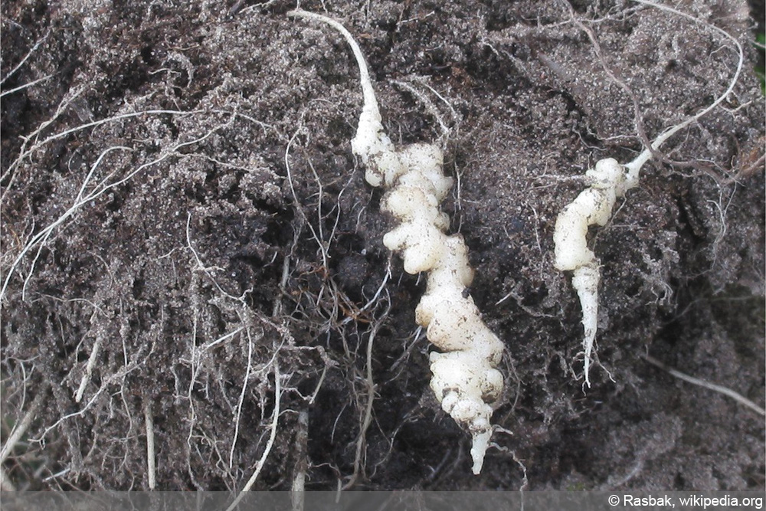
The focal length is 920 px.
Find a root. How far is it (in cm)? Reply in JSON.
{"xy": [150, 444], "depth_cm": 15.0}
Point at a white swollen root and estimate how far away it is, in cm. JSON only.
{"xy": [437, 259], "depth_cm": 14.4}
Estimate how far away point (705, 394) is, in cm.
16.7
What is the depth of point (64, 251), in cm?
15.1
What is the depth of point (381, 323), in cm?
15.1
